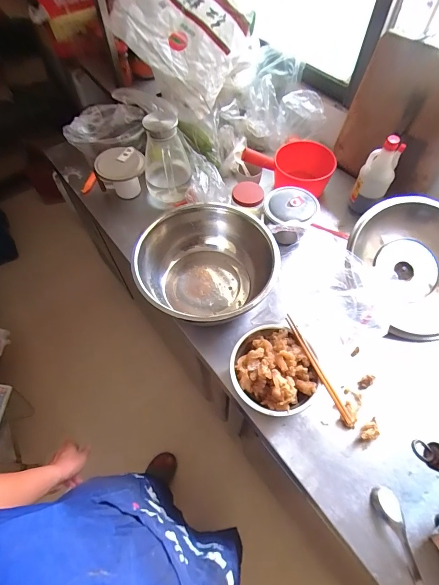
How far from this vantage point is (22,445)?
129.5cm

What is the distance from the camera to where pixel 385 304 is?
0.731 meters

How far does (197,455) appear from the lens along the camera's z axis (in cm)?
149.7

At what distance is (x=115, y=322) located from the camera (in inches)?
61.04

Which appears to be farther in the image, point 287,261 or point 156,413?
point 156,413

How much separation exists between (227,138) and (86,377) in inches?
48.29

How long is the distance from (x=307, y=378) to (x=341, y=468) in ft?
0.588

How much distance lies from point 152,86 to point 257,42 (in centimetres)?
44.3

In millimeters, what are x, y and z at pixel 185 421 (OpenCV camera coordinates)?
(-161, 610, 1497)

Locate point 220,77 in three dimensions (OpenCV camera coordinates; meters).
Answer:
(0.004, -0.666, 0.980)

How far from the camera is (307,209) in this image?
84.7 centimetres

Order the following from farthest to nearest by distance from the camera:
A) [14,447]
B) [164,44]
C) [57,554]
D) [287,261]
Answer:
1. [14,447]
2. [164,44]
3. [287,261]
4. [57,554]

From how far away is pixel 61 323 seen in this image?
62.11 inches

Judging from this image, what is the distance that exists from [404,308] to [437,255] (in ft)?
0.579

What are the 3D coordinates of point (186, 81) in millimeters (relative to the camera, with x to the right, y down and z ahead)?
(-93, -604, 904)

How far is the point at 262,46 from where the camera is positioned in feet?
3.557

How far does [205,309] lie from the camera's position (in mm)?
809

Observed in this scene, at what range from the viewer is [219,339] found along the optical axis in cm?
76.8

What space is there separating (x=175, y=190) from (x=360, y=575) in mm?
1561

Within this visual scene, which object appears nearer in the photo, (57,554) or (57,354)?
(57,554)

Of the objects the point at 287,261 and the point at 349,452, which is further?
the point at 287,261

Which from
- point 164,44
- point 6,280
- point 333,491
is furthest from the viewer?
point 6,280

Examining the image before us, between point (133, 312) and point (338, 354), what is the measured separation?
1038 mm
